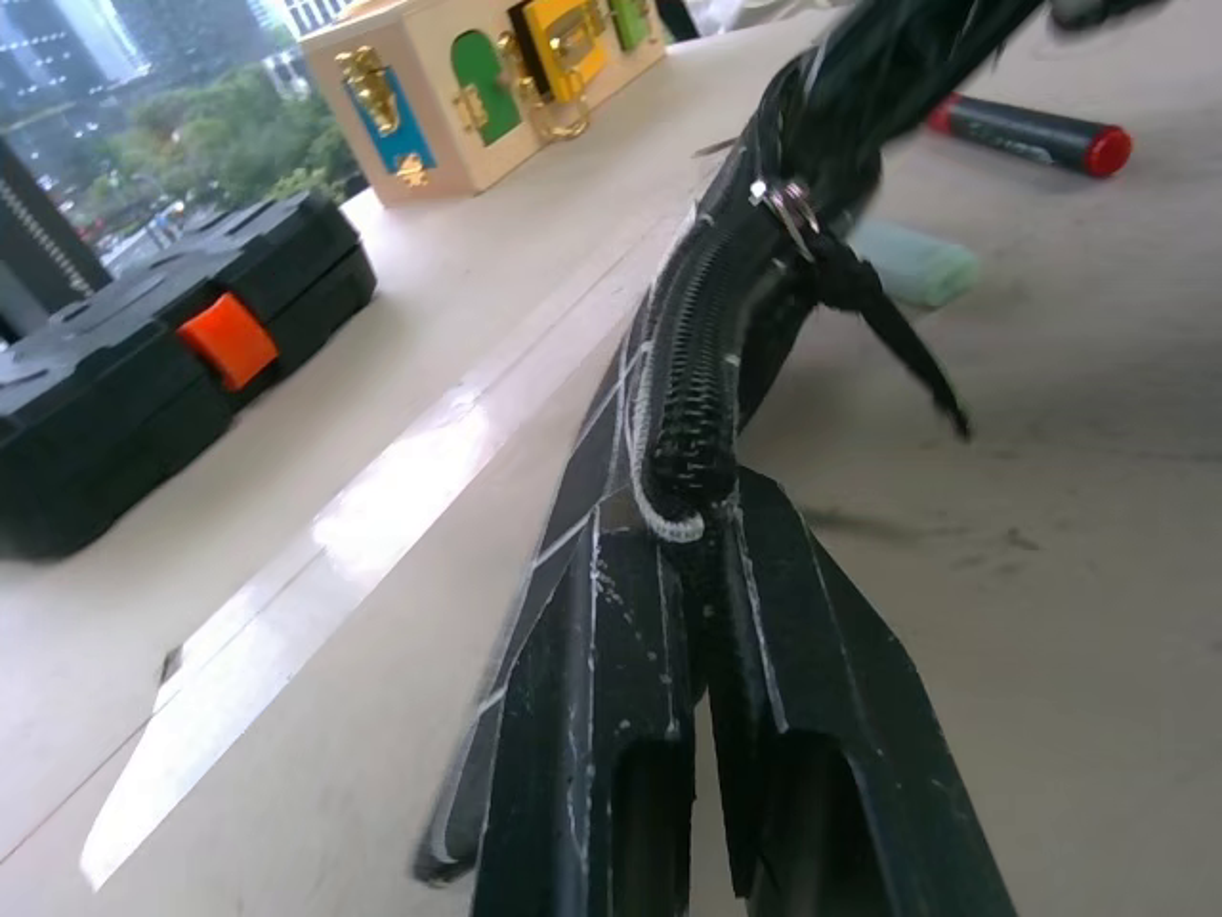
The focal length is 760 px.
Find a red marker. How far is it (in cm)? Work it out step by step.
Pixel: (1089, 148)
Edge pixels: (1025, 158), (1034, 111)
Size in pixels = sqrt((1034 - 1025)^2 + (158 - 111)^2) = 48 px
Real size: about 1.7 cm
Depth = focal length * real size / size in pixels = 760 * 1.7 / 48 = 26.9 cm
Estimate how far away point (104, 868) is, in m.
0.177
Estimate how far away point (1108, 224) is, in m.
0.235
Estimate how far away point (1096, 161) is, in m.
0.253
